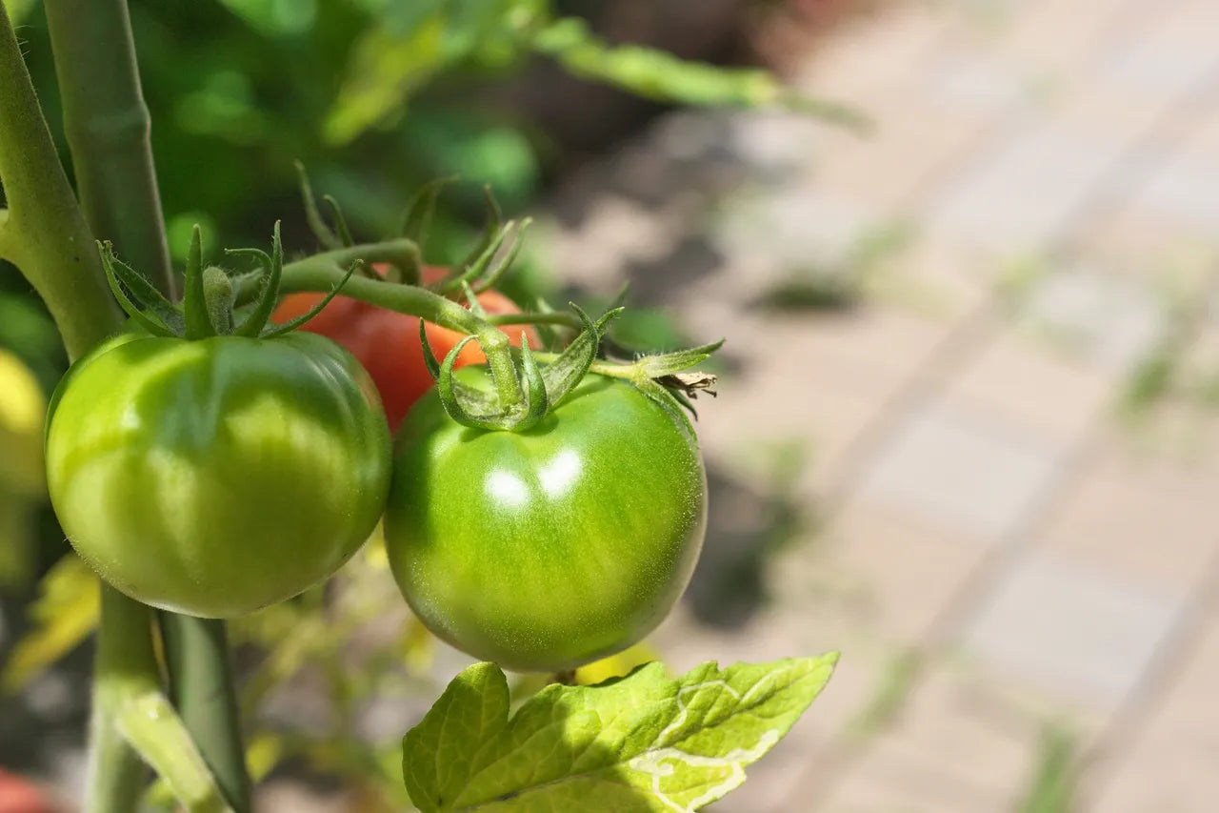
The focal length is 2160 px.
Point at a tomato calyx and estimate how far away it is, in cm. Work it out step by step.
Pixel: (209, 294)
Opposite edges: (112, 292), (336, 294)
Span in pixels = √((336 - 112)² + (294 - 292)²) = 224 px
Actual span ≈ 4.0 cm
Depth = focal length · actual span / span in pixels = 2160 · 4.0 / 224 = 38.6 cm
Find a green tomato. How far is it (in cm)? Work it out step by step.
Pixel: (217, 468)
Opposite edges: (47, 470), (388, 463)
Span in pixels = √((388 - 47)² + (470 - 463)²) = 341 px
Actual span ≈ 6.0 cm
Depth = focal length · actual span / span in pixels = 2160 · 6.0 / 341 = 38.0 cm
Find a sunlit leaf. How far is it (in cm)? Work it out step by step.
Pixel: (604, 738)
Opposite edges: (403, 766), (823, 686)
Span in pixels = √((823 - 403)² + (766 - 686)²) = 428 px
Actual span ≈ 7.9 cm
Depth = focal length · actual span / span in pixels = 2160 · 7.9 / 428 = 39.9 cm
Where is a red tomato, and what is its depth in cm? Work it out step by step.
Pixel: (396, 340)
Opposite edges: (272, 316), (538, 346)
Span in pixels = √((538 - 272)² + (346 - 316)²) = 268 px
Actual span ≈ 5.6 cm
Depth = focal length · actual span / span in pixels = 2160 · 5.6 / 268 = 45.1 cm
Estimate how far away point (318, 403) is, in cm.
38.2
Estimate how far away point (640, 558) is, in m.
0.404
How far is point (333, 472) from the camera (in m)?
0.384
